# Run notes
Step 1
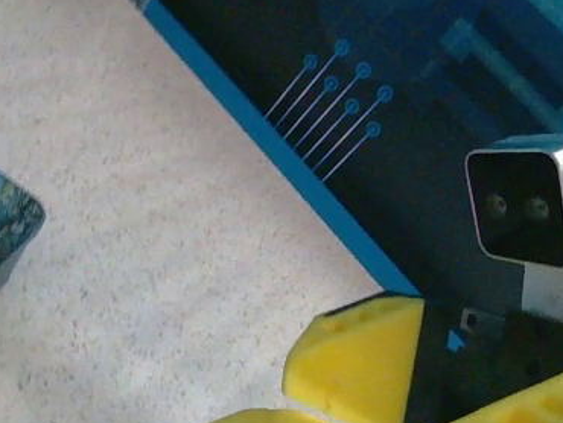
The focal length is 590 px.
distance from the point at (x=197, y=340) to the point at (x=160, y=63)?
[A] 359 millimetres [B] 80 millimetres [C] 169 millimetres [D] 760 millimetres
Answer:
A
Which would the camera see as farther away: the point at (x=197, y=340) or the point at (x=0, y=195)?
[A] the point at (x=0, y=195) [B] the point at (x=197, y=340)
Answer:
B
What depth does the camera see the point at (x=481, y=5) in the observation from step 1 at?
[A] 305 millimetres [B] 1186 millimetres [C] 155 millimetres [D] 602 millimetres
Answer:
D
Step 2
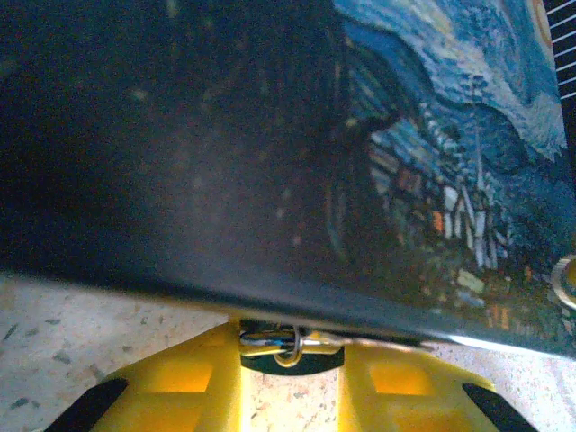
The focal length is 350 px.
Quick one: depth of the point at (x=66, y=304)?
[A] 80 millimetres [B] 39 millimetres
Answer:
A
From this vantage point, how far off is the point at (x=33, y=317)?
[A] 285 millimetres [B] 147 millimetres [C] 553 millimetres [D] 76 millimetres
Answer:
D
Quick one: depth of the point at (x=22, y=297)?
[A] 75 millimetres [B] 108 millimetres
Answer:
A
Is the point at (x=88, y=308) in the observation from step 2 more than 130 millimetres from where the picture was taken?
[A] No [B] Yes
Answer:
A
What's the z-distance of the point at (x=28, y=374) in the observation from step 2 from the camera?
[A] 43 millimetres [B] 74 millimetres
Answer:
B
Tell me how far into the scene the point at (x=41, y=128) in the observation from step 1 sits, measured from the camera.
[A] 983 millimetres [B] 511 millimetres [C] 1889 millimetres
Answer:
B
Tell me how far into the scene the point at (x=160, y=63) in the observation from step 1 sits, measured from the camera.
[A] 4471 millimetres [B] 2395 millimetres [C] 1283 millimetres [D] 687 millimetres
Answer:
D
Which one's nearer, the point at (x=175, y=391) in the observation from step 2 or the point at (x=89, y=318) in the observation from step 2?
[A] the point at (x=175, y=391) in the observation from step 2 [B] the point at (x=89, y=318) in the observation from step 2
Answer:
A
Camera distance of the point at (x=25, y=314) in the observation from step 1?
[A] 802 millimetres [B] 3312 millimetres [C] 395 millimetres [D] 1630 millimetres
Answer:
C
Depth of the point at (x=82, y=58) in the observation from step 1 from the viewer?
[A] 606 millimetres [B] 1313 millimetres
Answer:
A
